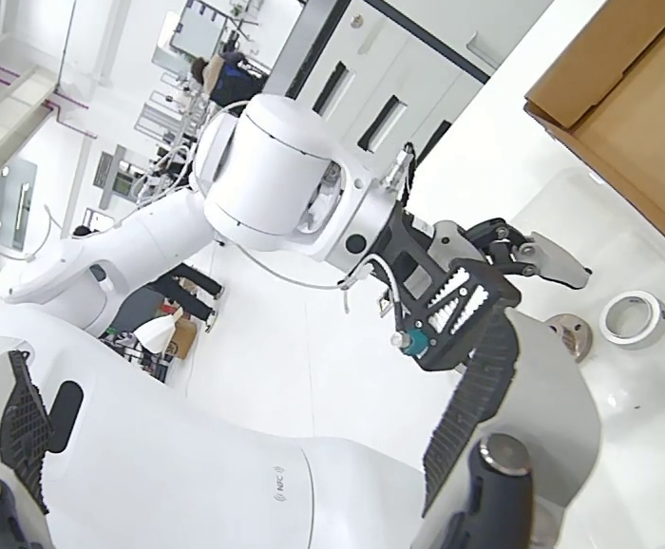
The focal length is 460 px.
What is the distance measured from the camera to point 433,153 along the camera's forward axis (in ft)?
2.850

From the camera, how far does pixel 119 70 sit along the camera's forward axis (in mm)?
4704

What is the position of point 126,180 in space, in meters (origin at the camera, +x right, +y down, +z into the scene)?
(-2.444, -1.092, 5.132)

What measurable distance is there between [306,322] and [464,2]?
222.8cm

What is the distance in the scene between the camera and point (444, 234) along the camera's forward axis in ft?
1.163

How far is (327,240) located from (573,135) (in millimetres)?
386

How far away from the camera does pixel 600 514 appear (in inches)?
14.56

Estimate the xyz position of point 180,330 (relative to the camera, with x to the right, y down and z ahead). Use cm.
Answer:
(-172.8, 61.1, 480.9)

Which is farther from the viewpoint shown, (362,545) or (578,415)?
(362,545)

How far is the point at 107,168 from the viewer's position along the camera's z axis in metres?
5.053

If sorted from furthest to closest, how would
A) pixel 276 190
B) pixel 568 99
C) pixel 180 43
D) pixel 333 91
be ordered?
pixel 180 43 → pixel 333 91 → pixel 568 99 → pixel 276 190

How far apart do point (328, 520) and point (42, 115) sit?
586.2cm

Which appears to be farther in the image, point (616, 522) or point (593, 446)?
point (616, 522)

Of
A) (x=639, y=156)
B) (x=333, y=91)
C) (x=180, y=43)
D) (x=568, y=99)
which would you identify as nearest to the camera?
(x=639, y=156)

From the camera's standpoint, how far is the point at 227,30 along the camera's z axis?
415.6cm

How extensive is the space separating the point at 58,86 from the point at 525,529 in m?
6.023

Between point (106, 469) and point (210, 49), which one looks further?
point (210, 49)

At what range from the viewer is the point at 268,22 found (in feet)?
13.897

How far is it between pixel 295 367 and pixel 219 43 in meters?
3.059

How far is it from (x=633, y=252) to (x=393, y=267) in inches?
10.12

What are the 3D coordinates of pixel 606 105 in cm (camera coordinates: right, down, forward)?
(29.5, -18.3, 54.9)

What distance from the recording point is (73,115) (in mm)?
4846

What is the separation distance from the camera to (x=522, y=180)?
628 mm
